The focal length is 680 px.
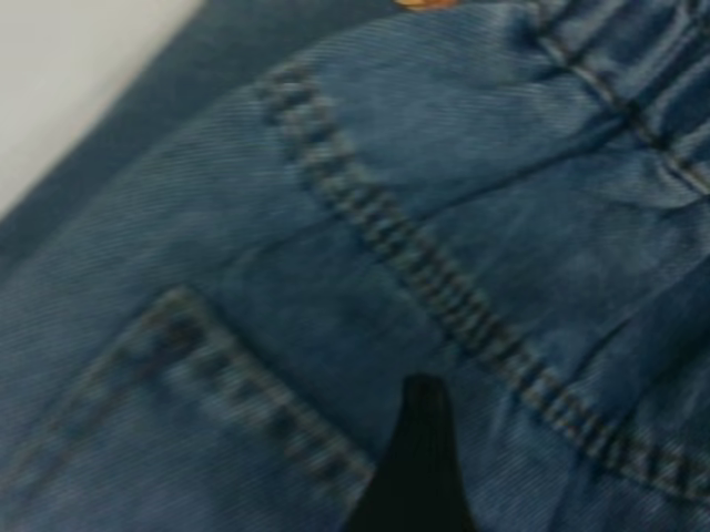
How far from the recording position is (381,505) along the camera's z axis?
8.7 centimetres

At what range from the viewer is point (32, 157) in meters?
0.226

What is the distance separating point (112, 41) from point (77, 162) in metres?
0.043

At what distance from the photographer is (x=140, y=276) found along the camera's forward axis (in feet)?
0.675

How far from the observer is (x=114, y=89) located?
234 millimetres

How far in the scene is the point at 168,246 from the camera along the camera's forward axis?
208 millimetres

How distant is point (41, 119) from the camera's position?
22.3 centimetres

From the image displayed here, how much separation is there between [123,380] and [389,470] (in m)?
0.125

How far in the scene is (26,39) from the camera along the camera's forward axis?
0.225 metres

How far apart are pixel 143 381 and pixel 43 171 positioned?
82 mm

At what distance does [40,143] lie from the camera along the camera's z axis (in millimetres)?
226

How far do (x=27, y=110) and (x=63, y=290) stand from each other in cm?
6.3

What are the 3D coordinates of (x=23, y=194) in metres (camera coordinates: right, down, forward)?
(-0.111, -0.026, 0.224)

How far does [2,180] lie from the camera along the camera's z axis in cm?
22.3

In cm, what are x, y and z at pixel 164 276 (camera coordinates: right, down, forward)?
(-6.0, 0.1, 20.6)

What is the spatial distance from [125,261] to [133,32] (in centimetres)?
8.4

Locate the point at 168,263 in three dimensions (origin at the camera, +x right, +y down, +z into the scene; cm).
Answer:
(-5.9, -0.3, 20.7)

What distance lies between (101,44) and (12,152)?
0.046 metres
